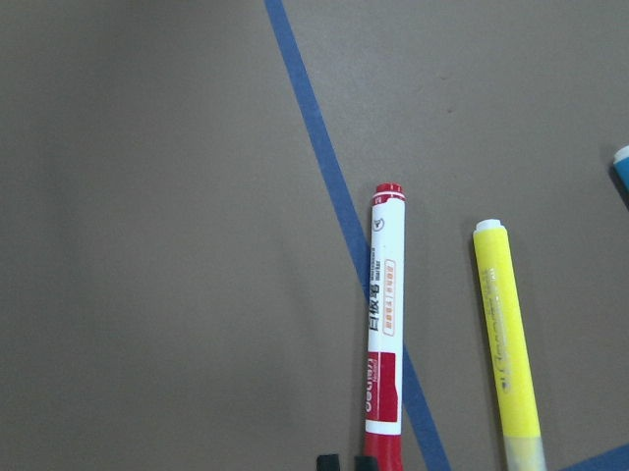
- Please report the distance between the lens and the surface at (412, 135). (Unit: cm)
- ~24.4 centimeters
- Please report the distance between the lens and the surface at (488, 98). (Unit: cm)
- ~25.3 centimeters
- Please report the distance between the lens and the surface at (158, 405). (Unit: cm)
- ~19.8 centimeters
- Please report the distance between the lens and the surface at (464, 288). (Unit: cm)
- ~22.1 centimeters
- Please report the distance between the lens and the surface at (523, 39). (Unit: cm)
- ~26.7 centimeters
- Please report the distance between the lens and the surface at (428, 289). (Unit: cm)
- ~22.0 centimeters
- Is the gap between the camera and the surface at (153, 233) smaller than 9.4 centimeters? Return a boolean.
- false
